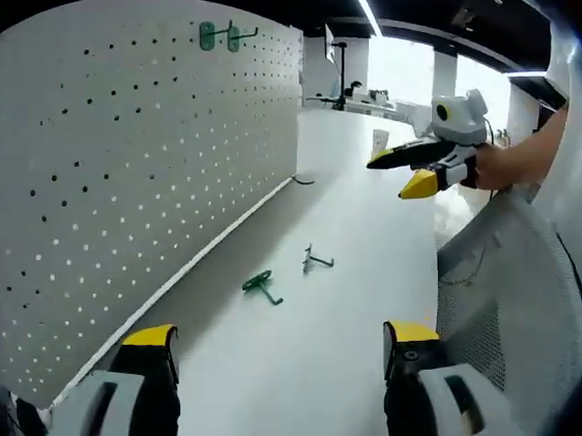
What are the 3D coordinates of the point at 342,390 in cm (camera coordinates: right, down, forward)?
(5.5, 17.4, 16.6)

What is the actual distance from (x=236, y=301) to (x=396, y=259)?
9.87 inches

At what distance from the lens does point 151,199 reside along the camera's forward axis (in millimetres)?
213

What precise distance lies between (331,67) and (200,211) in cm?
517.7

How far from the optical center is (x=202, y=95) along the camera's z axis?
0.752 ft

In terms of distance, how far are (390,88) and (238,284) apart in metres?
5.286

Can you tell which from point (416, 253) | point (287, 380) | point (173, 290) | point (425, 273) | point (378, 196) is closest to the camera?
point (287, 380)

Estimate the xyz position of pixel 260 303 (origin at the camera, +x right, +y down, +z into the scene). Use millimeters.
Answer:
(-37, 107, 257)

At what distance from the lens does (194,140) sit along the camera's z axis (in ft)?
0.804

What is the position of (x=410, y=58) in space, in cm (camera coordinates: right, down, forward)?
(272.5, -356.3, 336.6)

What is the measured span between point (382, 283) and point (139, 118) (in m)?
0.364

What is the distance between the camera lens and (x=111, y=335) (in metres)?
0.176

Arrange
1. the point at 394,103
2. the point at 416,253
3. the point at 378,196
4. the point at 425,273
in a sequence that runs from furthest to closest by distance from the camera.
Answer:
the point at 394,103 → the point at 378,196 → the point at 416,253 → the point at 425,273

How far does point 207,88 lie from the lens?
0.761 ft

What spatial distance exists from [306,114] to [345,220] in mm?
1315

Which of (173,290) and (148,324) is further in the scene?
(173,290)

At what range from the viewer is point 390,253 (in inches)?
13.12

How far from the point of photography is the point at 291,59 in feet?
1.231

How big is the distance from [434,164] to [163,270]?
0.371m

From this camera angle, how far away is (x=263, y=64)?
307 mm

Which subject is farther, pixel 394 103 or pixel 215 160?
pixel 394 103

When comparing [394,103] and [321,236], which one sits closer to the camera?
[321,236]

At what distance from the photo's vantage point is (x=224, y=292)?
0.884ft
